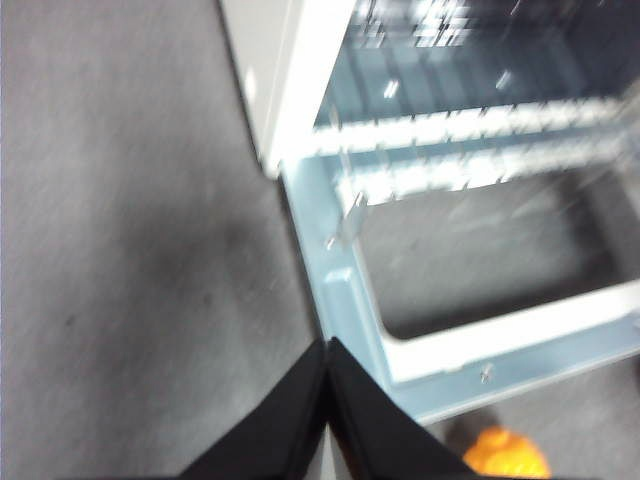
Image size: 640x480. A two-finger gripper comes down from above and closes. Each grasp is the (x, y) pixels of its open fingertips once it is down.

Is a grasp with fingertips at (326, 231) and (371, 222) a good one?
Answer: Yes

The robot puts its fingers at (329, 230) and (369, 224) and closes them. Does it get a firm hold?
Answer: Yes

